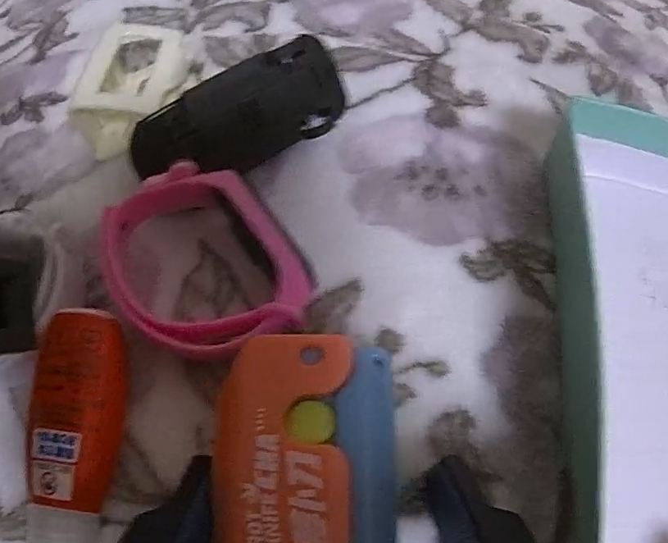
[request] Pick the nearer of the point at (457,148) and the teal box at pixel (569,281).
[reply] The teal box at pixel (569,281)
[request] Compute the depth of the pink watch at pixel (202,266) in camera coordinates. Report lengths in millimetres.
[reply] Approx. 146 mm
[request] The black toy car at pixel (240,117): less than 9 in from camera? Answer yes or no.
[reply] Yes
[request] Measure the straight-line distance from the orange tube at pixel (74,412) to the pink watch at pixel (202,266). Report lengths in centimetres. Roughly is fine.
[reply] Approx. 6 cm
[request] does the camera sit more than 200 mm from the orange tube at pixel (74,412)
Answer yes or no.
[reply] No
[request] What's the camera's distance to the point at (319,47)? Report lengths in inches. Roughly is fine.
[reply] Approx. 6 in
